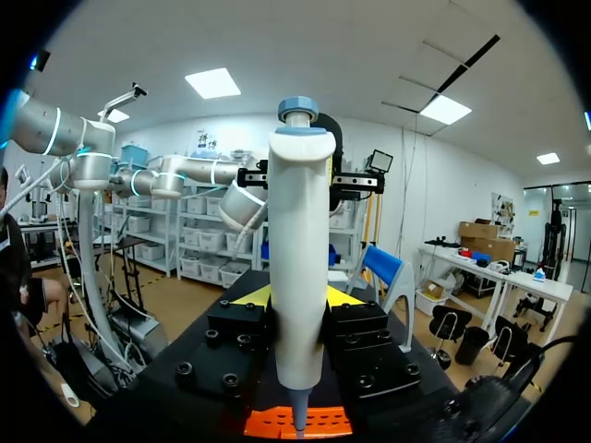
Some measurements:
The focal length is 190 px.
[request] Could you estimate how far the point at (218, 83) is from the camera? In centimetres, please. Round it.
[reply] roughly 185 centimetres
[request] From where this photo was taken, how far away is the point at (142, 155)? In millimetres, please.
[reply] roughly 2710 millimetres
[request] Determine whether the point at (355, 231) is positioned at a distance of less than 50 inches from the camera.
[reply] nope
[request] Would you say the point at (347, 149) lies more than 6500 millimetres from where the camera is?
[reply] nope
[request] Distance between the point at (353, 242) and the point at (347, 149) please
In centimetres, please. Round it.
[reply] roughly 134 centimetres
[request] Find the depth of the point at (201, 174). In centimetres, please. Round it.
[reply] roughly 71 centimetres
